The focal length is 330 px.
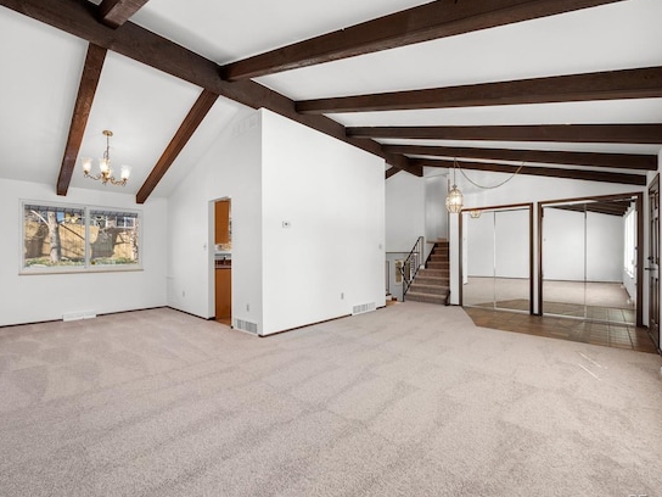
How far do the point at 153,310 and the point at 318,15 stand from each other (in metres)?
6.74

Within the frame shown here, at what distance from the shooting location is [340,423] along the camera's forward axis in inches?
97.3

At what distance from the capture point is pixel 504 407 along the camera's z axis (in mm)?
2776

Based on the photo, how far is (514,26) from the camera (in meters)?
2.65

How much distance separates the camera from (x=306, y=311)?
556 cm

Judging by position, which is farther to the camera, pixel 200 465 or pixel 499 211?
pixel 499 211

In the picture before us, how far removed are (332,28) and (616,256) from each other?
8.76m

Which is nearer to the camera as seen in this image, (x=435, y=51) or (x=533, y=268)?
(x=435, y=51)

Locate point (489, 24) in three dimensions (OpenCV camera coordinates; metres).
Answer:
(1.13, -1.60, 2.42)

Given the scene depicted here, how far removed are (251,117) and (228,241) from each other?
265 cm

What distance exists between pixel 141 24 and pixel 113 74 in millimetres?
928

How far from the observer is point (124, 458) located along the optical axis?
200 cm

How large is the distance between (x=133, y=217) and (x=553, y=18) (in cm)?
783

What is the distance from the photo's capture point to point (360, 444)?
2.21 m

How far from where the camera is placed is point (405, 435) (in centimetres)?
232

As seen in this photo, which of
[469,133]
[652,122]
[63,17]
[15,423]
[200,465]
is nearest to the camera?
[200,465]

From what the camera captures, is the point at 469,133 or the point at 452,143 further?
the point at 452,143

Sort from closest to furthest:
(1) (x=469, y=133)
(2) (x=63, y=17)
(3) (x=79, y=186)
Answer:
(2) (x=63, y=17) < (1) (x=469, y=133) < (3) (x=79, y=186)

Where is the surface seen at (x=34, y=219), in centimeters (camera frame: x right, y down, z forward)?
(-572, -55, 606)

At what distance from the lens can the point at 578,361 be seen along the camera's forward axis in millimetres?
3981

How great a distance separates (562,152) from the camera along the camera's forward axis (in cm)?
550

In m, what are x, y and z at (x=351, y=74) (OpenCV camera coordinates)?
(0.23, -2.09, 3.99)

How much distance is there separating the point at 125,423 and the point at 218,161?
14.9 feet
